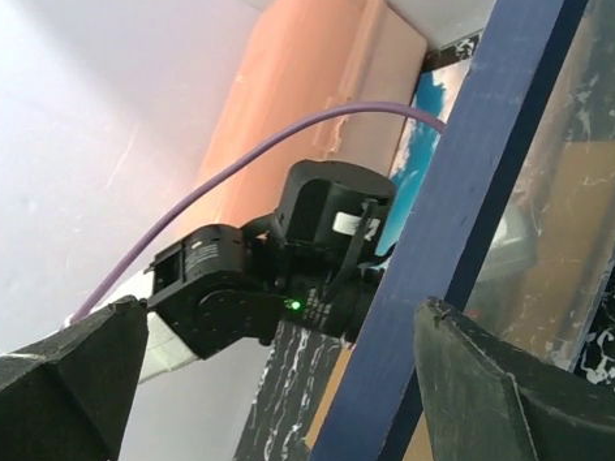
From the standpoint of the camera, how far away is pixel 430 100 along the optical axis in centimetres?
76.3

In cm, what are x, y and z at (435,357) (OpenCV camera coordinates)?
(2.9, 2.8, 12.5)

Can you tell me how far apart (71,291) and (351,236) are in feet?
1.885

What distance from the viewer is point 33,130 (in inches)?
30.82

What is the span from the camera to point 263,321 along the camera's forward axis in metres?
0.368

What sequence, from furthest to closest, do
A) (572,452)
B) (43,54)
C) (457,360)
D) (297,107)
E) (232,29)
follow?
(232,29) → (43,54) → (297,107) → (457,360) → (572,452)

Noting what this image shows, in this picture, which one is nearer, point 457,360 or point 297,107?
point 457,360

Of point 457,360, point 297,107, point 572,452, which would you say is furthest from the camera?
point 297,107

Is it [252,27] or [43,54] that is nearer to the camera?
[43,54]

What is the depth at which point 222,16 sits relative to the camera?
35.03 inches

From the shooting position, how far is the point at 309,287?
0.385 m

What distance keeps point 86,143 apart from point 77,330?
75.9 centimetres

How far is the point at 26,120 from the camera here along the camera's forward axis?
780 mm

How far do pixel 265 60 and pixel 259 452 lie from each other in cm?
55.6

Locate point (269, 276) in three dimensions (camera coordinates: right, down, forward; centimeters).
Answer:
(-2.6, 3.1, 37.9)

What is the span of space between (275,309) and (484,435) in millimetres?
277

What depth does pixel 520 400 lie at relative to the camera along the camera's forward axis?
79 millimetres

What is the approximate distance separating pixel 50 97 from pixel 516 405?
33.06 inches

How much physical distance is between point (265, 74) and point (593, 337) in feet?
1.667

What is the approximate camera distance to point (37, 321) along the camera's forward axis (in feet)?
2.574

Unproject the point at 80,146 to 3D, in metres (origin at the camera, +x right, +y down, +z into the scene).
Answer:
(-0.325, -0.120, 0.807)

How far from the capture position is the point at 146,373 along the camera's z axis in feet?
1.232

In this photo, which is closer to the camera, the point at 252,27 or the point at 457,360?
the point at 457,360
